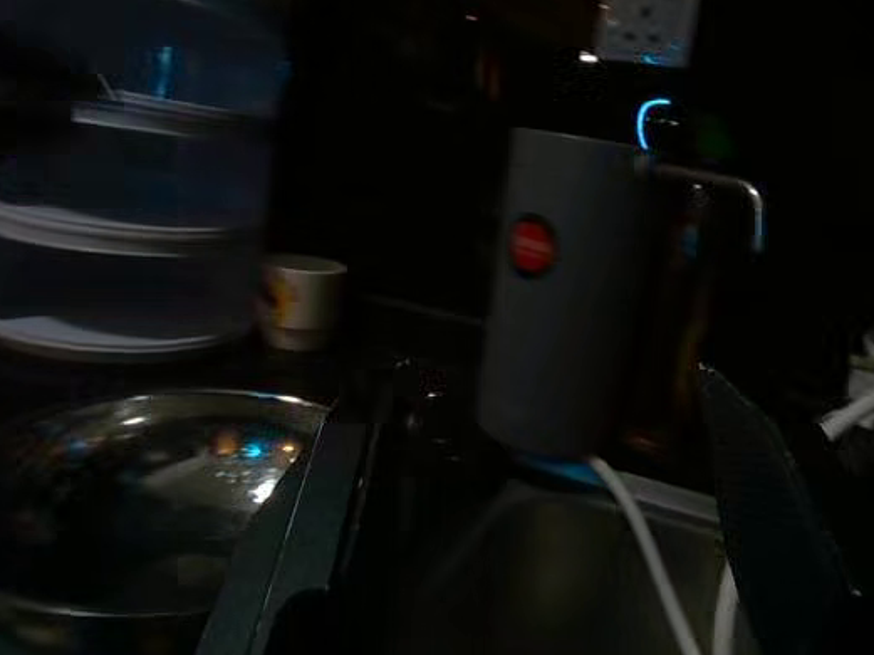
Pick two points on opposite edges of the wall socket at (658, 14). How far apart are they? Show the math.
True span ≈ 8.1 cm
Opposite edges: (600, 8), (695, 19)
Apparent span = √((695 − 600)² + (19 − 8)²) = 96 px
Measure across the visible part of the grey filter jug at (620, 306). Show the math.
True span ≈ 22.0 cm
Opposite edges: (605, 431), (641, 149)
Apparent span = √((641 − 605)² + (431 − 149)²) = 284 px
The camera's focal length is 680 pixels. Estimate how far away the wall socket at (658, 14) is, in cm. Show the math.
Distance from the camera = focal length × true span ÷ apparent span = 680 × 8.1 ÷ 96 = 57.4 cm
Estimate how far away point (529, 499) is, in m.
0.51
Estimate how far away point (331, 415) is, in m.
0.09
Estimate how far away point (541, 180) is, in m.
0.48
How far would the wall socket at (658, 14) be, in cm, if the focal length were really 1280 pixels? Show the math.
Distance from the camera = focal length × true span ÷ apparent span = 1280 × 8.1 ÷ 96 = 108.0 cm
